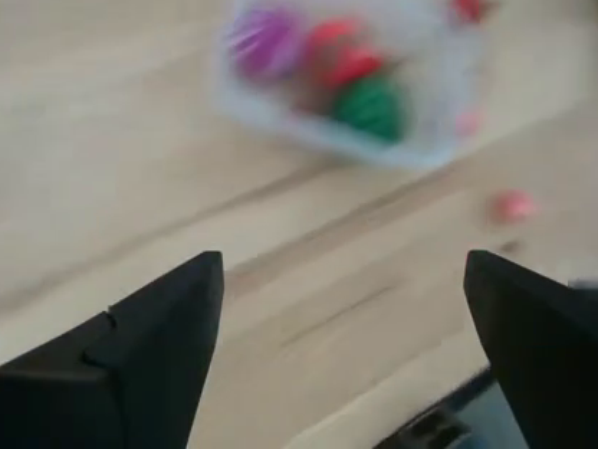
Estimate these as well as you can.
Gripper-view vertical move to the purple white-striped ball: up
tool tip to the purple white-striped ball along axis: 26.0 cm
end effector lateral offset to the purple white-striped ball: 4.1 cm to the left
